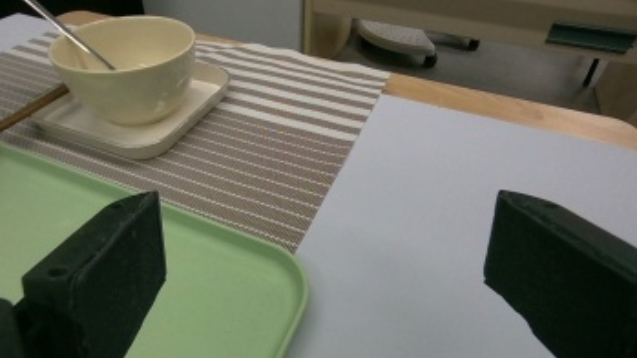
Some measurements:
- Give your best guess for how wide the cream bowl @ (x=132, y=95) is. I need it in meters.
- The cream bowl @ (x=132, y=95): about 0.102 meters.
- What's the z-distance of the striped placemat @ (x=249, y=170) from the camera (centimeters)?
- Somewhere near 31.6 centimeters.
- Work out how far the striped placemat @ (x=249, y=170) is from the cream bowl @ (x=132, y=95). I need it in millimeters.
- Straight line: 111 millimeters.
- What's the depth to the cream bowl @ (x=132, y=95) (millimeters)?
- It's 315 millimeters away.
